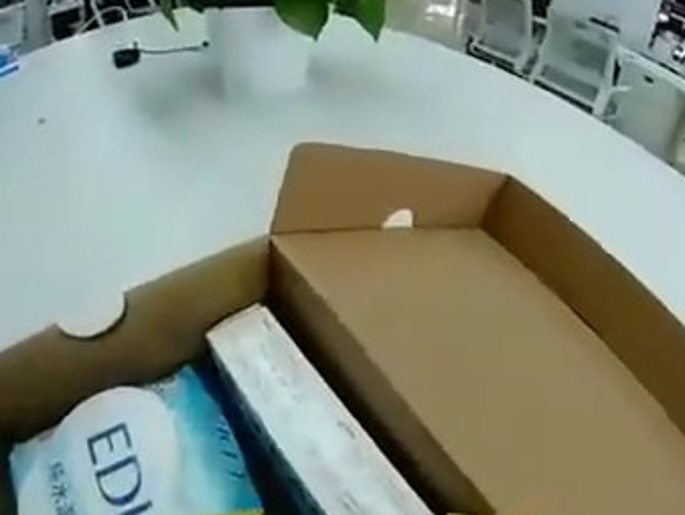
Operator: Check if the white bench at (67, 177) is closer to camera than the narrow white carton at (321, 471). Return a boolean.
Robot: false
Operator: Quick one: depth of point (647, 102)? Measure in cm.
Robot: about 203.7 centimeters
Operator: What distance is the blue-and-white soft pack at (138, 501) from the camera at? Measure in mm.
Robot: about 109 millimeters
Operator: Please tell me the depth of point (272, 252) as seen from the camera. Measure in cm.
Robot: about 16.7 centimeters
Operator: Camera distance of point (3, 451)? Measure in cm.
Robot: about 12.1 centimeters
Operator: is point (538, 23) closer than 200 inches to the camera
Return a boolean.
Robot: true
